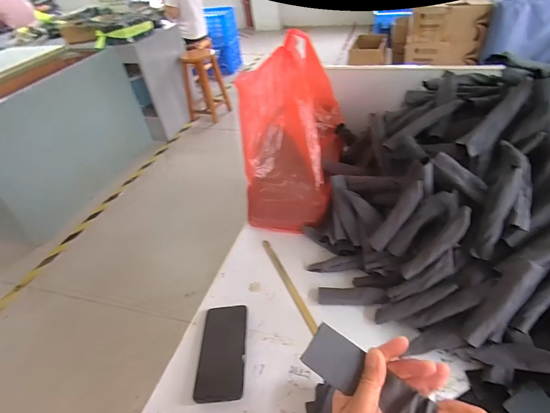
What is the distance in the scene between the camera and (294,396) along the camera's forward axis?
51.6cm

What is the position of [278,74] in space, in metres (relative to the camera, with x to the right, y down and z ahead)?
(0.009, -0.275, 0.698)

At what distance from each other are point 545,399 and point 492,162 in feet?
1.158

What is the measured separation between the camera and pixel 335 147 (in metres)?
0.821

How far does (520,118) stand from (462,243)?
22.4 centimetres

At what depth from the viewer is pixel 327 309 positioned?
624 mm

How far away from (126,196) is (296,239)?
188.3cm

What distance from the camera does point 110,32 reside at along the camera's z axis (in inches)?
95.10

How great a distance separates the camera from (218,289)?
27.27 inches

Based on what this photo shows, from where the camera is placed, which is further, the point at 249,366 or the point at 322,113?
the point at 322,113

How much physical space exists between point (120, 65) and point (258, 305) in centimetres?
245.5

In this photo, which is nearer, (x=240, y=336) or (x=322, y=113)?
(x=240, y=336)

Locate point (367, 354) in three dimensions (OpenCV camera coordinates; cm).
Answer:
(9.3, 14.8, 33.1)

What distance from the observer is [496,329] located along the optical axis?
0.477 metres

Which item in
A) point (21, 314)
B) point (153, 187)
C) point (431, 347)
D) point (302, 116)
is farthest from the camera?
point (153, 187)

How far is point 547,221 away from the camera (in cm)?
47.1

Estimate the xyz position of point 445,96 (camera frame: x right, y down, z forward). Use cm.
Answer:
(33.6, -21.6, 63.8)

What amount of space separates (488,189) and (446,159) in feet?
0.255

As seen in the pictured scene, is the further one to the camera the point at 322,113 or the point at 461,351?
the point at 322,113

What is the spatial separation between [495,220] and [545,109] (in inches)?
7.39

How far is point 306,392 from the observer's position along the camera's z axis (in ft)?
1.695

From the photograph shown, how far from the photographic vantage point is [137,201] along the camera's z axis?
7.119 feet

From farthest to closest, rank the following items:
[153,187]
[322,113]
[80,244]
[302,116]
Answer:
[153,187] > [80,244] > [322,113] > [302,116]
